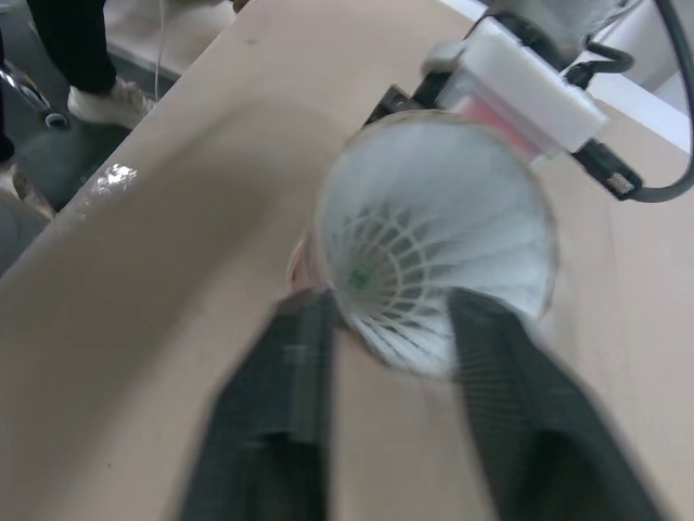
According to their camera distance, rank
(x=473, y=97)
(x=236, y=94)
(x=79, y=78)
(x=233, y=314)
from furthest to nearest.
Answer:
(x=79, y=78) > (x=236, y=94) > (x=233, y=314) > (x=473, y=97)

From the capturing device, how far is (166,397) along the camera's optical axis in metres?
0.18

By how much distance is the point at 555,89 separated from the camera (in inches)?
5.61

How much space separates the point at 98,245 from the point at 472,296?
18.3cm

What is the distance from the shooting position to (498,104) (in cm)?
15.2

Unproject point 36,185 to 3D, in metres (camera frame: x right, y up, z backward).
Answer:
(-0.659, 0.162, -0.888)

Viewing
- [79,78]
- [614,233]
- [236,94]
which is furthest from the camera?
[79,78]

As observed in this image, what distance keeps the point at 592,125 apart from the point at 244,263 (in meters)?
0.17

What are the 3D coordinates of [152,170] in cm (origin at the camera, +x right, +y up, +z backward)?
(-10.6, 4.9, -22.8)

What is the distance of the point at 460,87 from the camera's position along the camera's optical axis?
15.4 cm

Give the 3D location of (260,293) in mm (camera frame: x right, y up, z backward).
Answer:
(-45, -16, -218)

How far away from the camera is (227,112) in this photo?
0.27 metres

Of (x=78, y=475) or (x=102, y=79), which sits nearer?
(x=78, y=475)

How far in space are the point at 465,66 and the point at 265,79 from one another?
0.605 ft

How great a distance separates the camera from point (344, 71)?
33.2 cm

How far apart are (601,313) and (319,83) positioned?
0.28 m

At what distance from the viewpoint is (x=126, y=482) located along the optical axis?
6.37 inches

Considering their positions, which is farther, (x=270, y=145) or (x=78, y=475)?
(x=270, y=145)

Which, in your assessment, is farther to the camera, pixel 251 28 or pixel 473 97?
pixel 251 28

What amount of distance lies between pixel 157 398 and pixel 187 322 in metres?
0.04

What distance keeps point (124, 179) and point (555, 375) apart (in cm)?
22.2

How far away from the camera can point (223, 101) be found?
10.61 inches

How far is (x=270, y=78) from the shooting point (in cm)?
29.6
